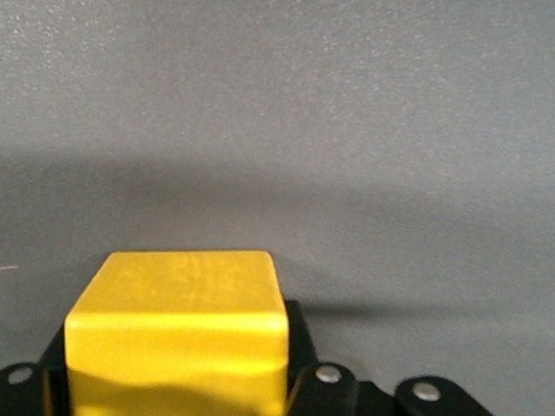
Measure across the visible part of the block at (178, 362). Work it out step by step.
Real size ≈ 4.8 cm
Edges: (66, 362), (289, 362)
Apparent size = 289 - 66 = 223 px
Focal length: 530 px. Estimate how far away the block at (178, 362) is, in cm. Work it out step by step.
Distance from the camera = focal length * real size / apparent size = 530 * 4.8 / 223 = 11.4 cm
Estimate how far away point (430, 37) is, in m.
0.156
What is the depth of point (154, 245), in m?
0.162
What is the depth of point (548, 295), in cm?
16.1
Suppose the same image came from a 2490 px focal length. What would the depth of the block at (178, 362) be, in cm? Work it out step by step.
Distance from the camera = focal length * real size / apparent size = 2490 * 4.8 / 223 = 53.6 cm
